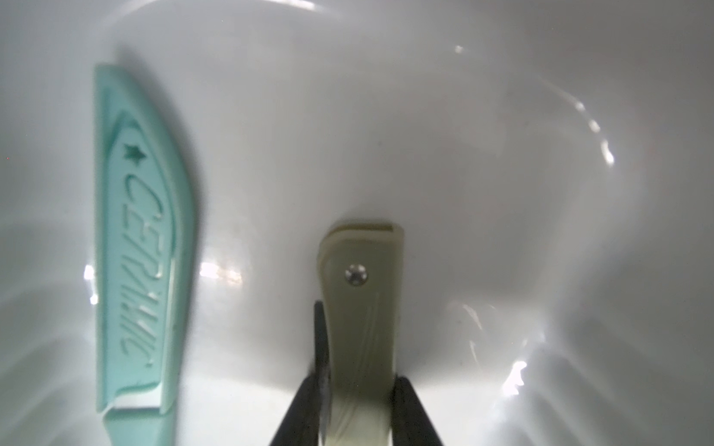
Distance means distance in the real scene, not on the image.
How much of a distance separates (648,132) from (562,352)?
2.36 inches

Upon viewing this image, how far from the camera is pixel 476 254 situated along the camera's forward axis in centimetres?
7.9

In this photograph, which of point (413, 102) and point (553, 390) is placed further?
point (553, 390)

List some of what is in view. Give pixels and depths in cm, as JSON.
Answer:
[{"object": "beige folding fruit knife", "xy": [361, 306], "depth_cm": 7.2}, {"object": "teal sheathed knife", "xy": [138, 267], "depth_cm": 6.8}]

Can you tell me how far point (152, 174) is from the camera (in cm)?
6.1

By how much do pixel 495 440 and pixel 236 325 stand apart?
3.90 inches

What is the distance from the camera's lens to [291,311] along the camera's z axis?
8.1 centimetres

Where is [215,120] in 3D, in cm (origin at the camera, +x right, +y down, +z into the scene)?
(-2.9, -2.0, 6.1)

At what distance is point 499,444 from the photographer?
10.3 centimetres

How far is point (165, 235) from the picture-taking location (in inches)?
2.60

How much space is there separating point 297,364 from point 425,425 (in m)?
0.04

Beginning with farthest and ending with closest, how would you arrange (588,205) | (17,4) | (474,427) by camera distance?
(474,427) > (588,205) > (17,4)

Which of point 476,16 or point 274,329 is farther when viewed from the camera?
point 274,329

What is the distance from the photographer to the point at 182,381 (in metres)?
0.09

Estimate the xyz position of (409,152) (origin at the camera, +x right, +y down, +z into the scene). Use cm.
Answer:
(1.2, -1.5, 6.7)

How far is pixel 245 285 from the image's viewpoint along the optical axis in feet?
0.25

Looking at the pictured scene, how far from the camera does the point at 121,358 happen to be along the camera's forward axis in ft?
0.25
